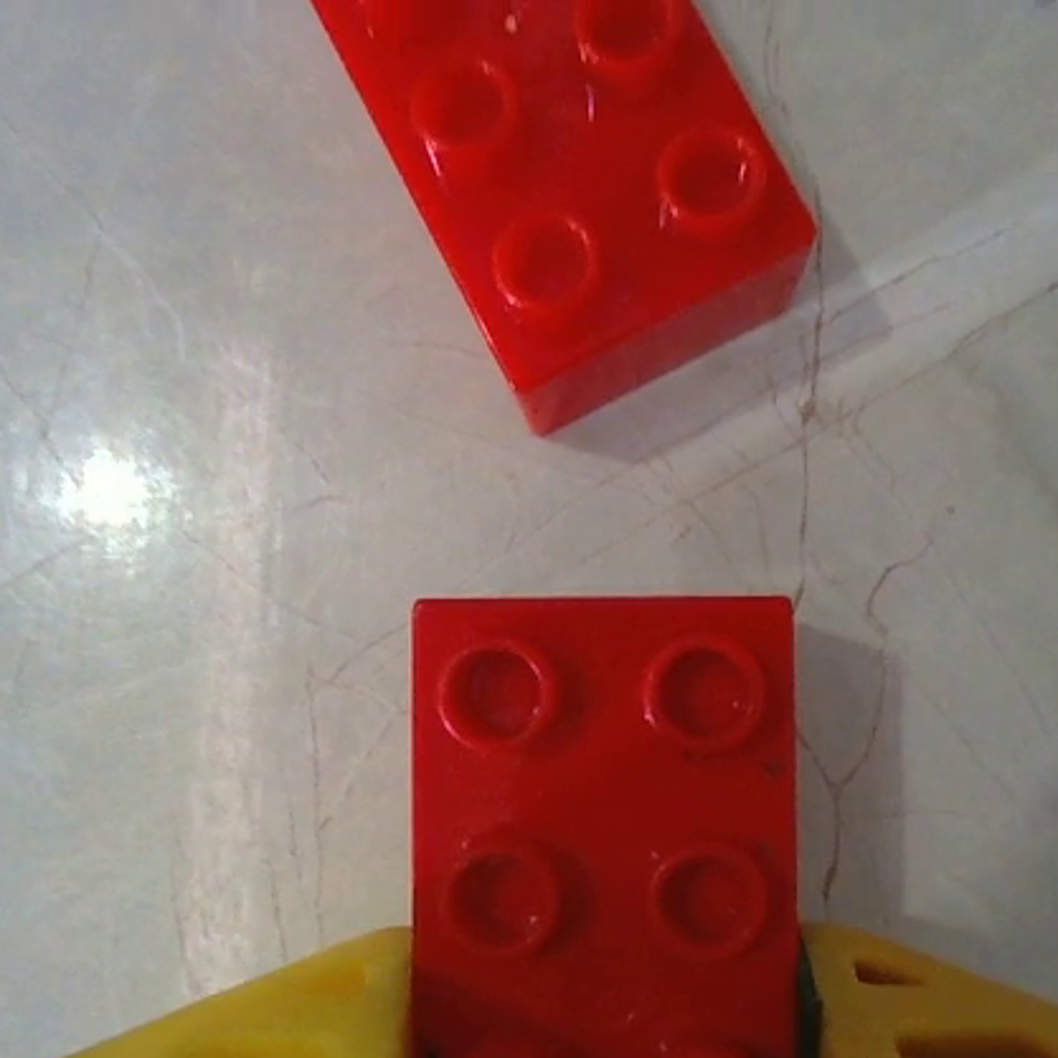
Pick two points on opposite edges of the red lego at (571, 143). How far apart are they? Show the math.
True size ≈ 3.1 cm
Edge pixels: (427, 219), (726, 63)
Apparent size = sqrt((726 - 427)^2 + (219 - 63)^2) = 337 px
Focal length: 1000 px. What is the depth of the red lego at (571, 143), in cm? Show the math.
Depth = focal length * true size / apparent size = 1000 * 3.1 / 337 = 9.2 cm
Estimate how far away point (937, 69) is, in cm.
10.9
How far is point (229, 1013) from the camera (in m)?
0.074
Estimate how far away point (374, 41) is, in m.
0.093
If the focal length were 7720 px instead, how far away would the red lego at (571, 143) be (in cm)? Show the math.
Depth = focal length * true size / apparent size = 7720 * 3.1 / 337 = 71.0 cm
